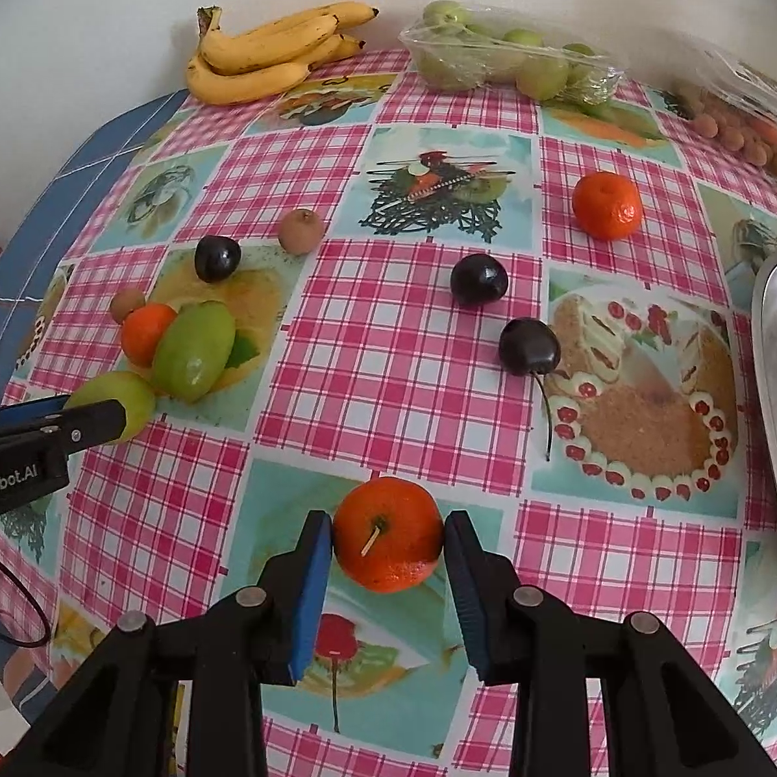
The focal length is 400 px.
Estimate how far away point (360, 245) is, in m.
0.21
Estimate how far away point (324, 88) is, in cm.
28.1
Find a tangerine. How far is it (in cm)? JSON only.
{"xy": [387, 533], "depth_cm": 11.3}
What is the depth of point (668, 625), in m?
0.12
